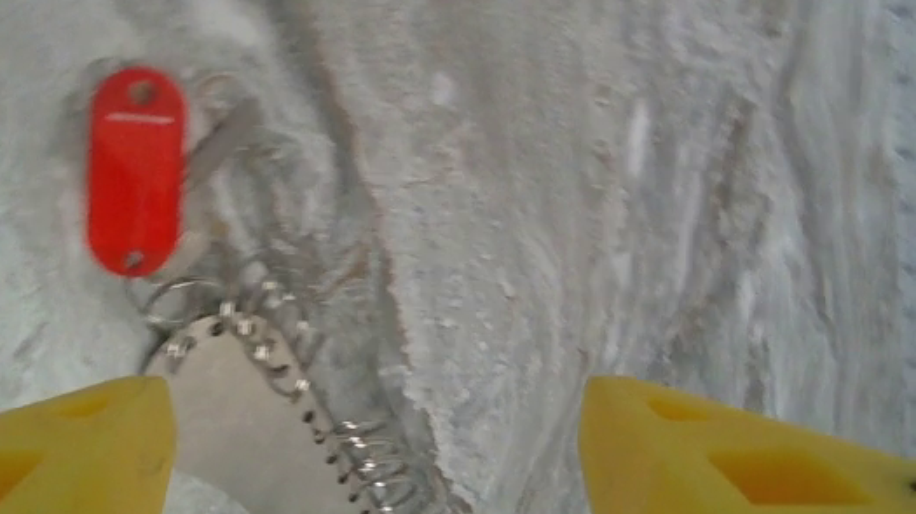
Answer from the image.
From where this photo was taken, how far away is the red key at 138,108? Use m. 0.160 m
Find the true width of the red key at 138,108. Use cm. 2.1 cm
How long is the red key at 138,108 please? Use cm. 5.0 cm
